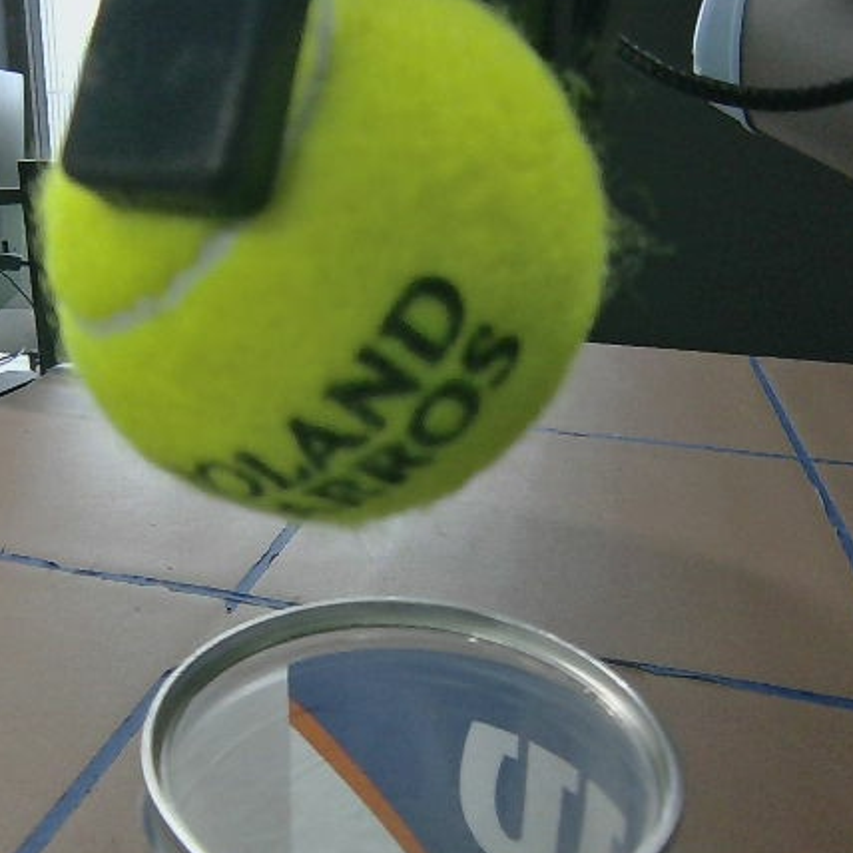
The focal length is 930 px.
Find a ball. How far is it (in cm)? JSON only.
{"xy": [327, 355], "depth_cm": 12.2}
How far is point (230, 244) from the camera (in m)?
0.12
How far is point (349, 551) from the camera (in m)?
0.67
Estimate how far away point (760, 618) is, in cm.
58.3
